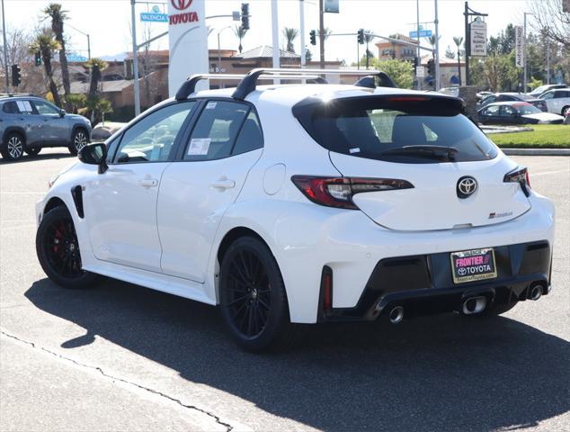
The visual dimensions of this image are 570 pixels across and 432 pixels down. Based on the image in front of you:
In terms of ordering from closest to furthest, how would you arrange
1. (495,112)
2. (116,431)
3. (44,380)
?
(116,431) < (44,380) < (495,112)

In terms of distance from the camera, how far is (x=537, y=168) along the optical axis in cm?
1819

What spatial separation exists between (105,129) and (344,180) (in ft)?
106

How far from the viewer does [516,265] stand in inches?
220

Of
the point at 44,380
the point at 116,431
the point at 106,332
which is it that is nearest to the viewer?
the point at 116,431

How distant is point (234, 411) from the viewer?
476cm

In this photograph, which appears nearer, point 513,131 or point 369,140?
point 369,140

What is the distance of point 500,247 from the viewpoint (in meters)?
5.54

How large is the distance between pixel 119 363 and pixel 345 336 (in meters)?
1.50

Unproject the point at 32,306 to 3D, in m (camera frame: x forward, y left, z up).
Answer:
(7.32, 1.97, -0.71)

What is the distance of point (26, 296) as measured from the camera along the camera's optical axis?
768cm

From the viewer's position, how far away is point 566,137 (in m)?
24.4

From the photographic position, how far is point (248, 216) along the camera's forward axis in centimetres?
563

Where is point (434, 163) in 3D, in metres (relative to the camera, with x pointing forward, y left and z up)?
(5.51, -0.88, 0.31)

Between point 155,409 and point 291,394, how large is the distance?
2.41ft

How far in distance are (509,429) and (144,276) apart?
130 inches

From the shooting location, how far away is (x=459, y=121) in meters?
5.97

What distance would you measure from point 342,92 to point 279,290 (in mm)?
1309

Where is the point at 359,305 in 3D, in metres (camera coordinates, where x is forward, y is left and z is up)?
(5.20, -0.41, -0.50)

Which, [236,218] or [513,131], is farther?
[513,131]

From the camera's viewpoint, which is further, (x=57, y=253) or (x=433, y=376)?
(x=57, y=253)

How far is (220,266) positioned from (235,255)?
209 mm

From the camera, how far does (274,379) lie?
5.30 m
